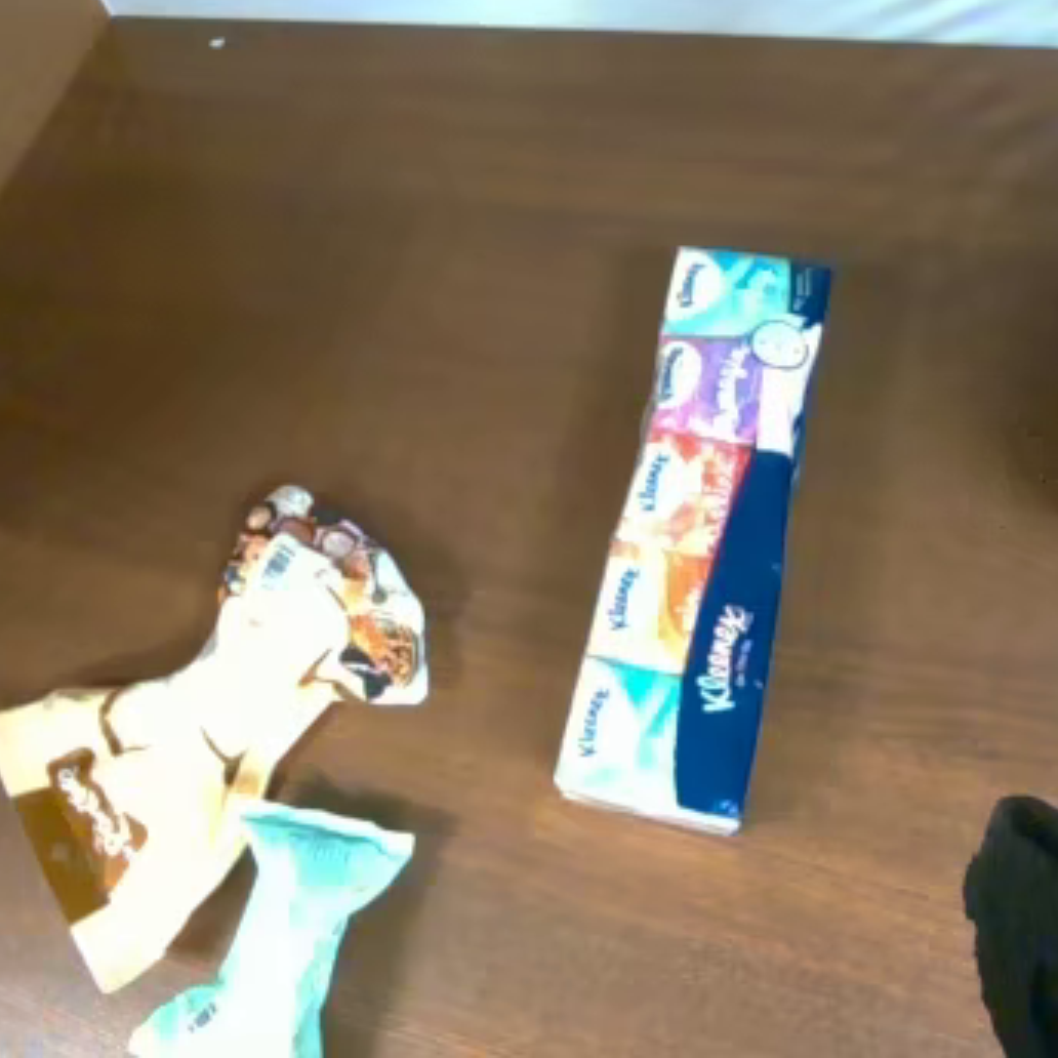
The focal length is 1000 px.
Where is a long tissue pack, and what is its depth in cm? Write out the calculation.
Location: (659, 739)
Edge pixels: (622, 515), (784, 553)
Size in the image = √((784 - 622)² + (553 - 515)²) = 166 px
True size ≈ 7.0 cm
Depth = focal length × true size / size in the image = 1000 × 7.0 / 166 = 42.2 cm
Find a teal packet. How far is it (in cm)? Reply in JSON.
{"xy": [333, 859], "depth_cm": 42.9}
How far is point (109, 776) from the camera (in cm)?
46.0
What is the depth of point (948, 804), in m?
0.41
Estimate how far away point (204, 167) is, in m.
0.68
